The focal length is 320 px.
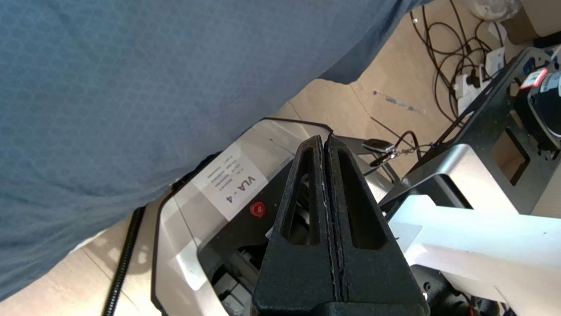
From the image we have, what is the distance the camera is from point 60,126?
0.21 metres

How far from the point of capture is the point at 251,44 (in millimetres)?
271

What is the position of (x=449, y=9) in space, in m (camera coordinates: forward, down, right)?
(1.101, -0.522, 0.595)

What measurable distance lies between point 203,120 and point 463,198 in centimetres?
29.5

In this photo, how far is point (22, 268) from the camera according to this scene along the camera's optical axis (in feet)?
0.91

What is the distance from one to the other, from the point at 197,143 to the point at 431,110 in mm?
967

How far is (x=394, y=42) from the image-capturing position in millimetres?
1008

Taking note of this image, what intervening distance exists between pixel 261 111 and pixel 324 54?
0.304 feet

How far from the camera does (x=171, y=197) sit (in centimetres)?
53.3

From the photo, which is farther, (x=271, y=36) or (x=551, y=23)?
(x=551, y=23)

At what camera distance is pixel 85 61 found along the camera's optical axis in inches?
8.36

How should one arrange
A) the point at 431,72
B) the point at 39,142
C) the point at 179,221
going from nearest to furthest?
1. the point at 39,142
2. the point at 179,221
3. the point at 431,72

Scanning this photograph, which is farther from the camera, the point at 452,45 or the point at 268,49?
the point at 452,45

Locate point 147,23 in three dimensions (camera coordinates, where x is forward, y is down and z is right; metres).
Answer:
(0.227, -0.093, -0.092)

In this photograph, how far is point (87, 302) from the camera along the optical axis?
686 millimetres

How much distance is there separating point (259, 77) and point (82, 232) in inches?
9.22

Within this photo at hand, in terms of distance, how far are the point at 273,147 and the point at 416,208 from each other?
31.7cm

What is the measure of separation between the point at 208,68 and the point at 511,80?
393mm

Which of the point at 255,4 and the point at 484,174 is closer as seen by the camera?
the point at 255,4

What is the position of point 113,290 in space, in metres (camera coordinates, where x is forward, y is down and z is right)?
(0.700, 0.285, -0.356)

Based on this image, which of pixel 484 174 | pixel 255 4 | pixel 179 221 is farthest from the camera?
pixel 179 221

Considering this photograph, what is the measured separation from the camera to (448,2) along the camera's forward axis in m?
1.10

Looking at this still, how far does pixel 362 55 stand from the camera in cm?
47.2
